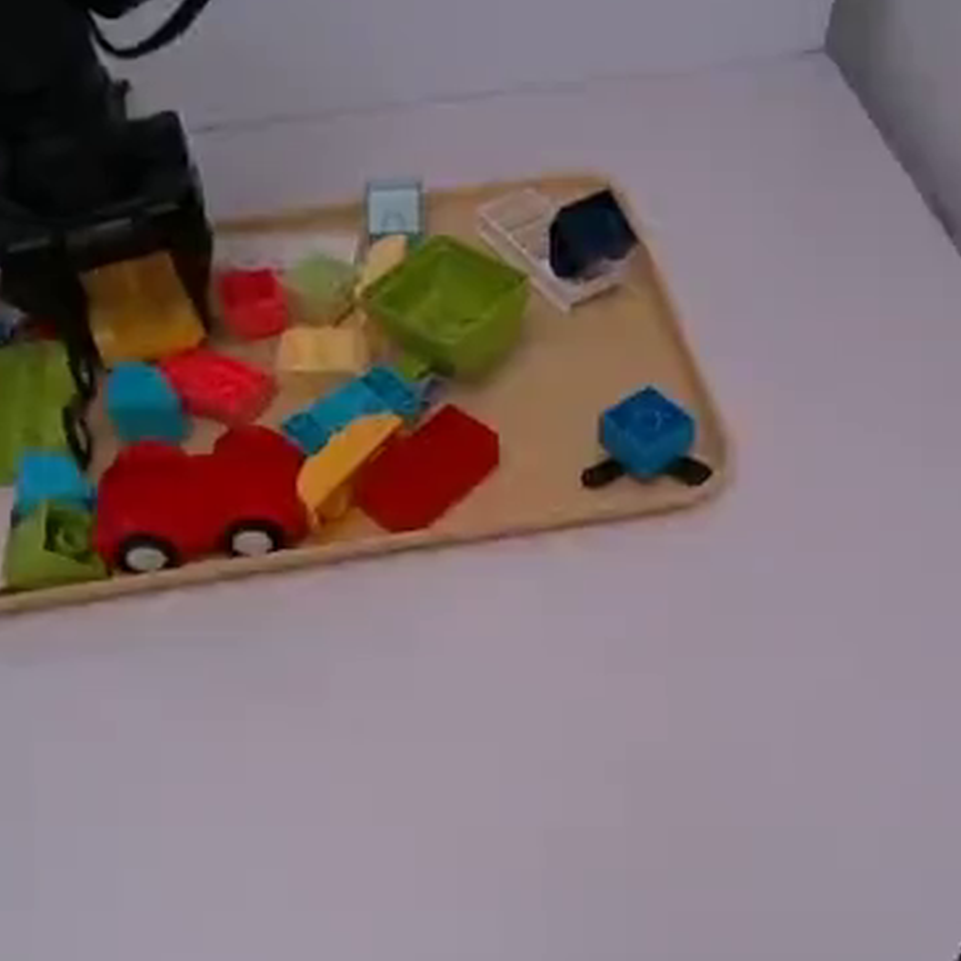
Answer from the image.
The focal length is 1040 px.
If something is placed just left of the red wheeled car in the picture, is it on the side of the red wheeled car that faces the yellow block located at (331, 468)?
no
Say the red wheeled car is blown leftward. Does it drift toward the middle or the edge of the image?
the edge
Suppose the picture is rotated 270 degrees counterclockwise. Is the yellow block located at (331, 468) then in the top or bottom half?
top
